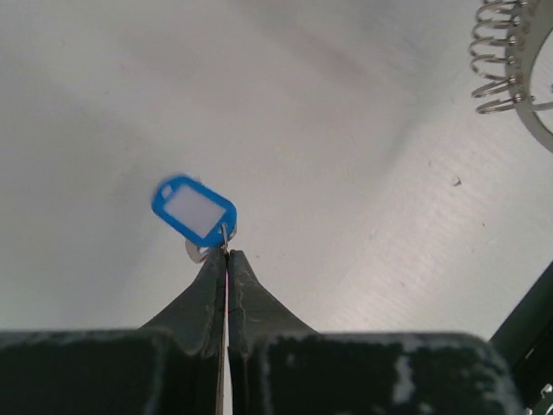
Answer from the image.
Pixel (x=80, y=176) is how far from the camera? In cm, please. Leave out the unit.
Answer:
22.0
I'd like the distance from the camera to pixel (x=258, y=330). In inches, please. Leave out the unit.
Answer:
3.0
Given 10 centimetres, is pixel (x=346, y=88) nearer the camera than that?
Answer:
Nope.
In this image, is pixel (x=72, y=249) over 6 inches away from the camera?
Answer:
Yep.
